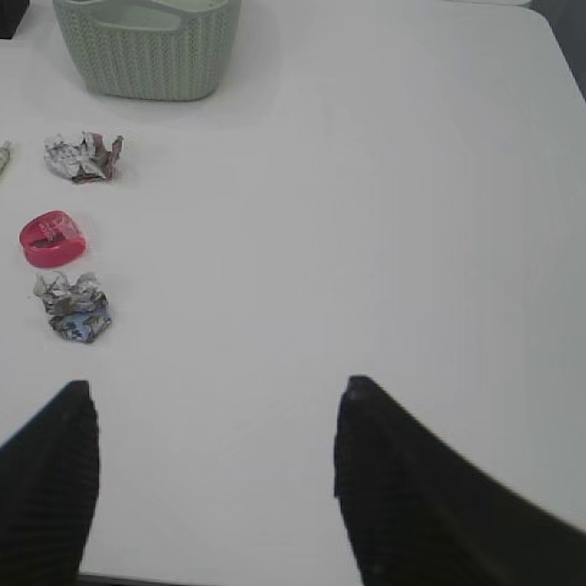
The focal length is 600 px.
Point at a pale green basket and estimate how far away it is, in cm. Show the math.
Location: (147, 49)
Edge pixels: (68, 50), (230, 50)
Size in pixels = 230 - 68 = 162 px
Actual size ~ 13.4 cm
Distance = focal length * actual size / size in pixels = 600 * 13.4 / 162 = 49.6 cm
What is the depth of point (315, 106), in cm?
53.2
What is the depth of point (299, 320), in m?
0.394
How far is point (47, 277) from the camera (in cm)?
37.3
